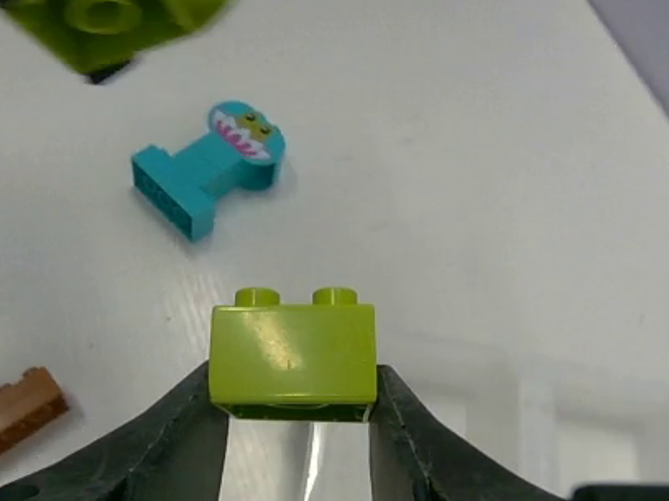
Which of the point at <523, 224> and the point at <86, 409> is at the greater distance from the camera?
The point at <523, 224> is the farther one.
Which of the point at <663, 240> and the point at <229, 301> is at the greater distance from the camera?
The point at <663, 240> is the farther one.
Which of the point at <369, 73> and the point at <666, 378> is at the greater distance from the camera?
The point at <369, 73> is the farther one.
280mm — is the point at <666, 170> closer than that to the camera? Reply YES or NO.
NO.
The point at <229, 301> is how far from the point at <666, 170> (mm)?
My estimate is 398mm.
